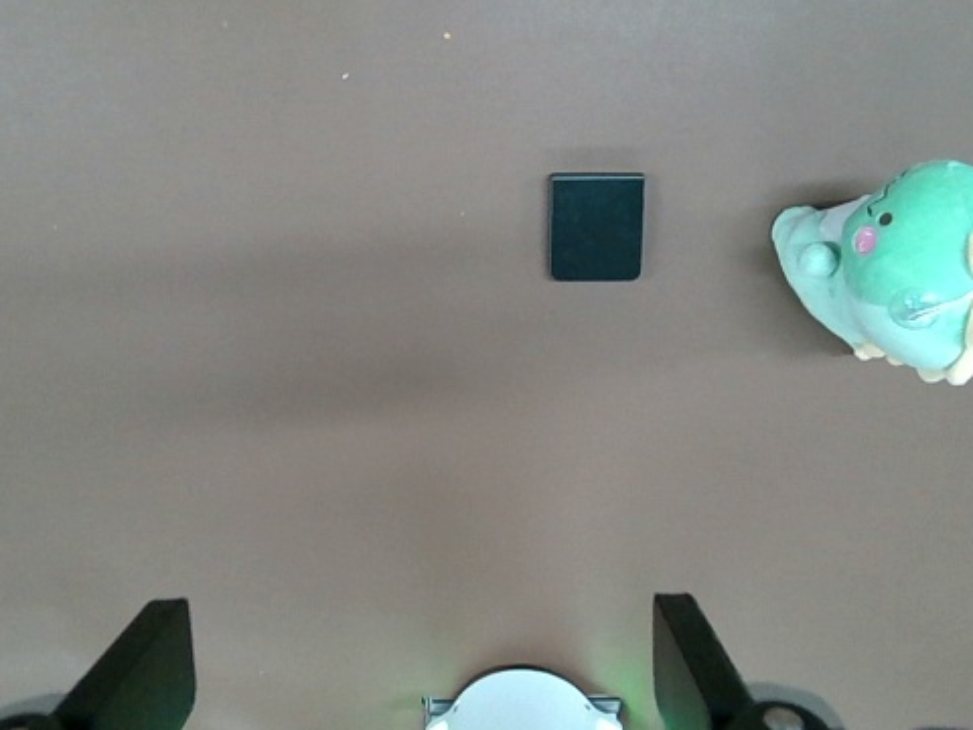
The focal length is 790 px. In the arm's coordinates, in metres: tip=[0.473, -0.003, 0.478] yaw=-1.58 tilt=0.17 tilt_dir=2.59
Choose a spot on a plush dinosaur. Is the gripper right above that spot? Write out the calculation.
Plush dinosaur: pixel (917, 266)
Spot straight below the gripper: (507, 243)
Gap right in the image ≈ 0.239 m
Gap up in the image ≈ 0.014 m (as if seen from straight overhead; perspective puts the point's pixel below the landing spot)
Image right, in the arm's axes = (cos(yaw), sin(yaw)) = (cos(-1.58), sin(-1.58)) = (-0.009, -1.000)
Image up, in the arm's axes = (-sin(yaw), cos(yaw)) = (1.000, -0.009)
Move = gap right * image right + gap up * image up = 0.239 * (-0.009, -1.000) + 0.014 * (1.000, -0.009) = (0.012, -0.239) m
New position = tip + move = (0.473, -0.003) + (0.012, -0.239) = (0.485, -0.242) m
Length of the move = sqrt(0.012^2 + (-0.239)^2) = 0.239 m
Lined up (within 0.02 m)? 0.239 >= 0.02, so no
